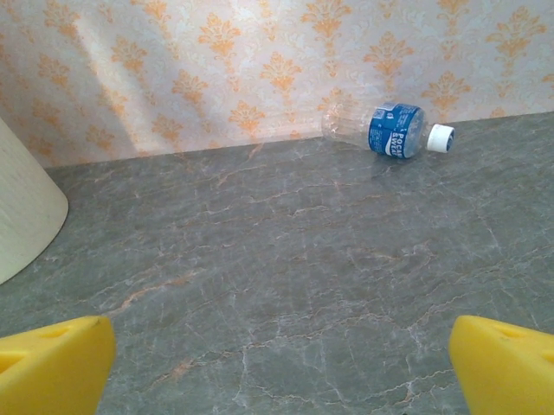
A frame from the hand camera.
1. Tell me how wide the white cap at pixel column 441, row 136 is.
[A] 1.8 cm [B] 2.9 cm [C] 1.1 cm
B
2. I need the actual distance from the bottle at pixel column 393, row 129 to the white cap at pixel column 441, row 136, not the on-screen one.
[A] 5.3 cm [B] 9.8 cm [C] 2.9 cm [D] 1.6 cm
A
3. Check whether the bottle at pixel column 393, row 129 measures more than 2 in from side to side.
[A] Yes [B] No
A
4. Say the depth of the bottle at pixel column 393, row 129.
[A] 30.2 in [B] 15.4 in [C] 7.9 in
B
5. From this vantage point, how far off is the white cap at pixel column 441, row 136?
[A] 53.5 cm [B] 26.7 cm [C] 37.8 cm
C
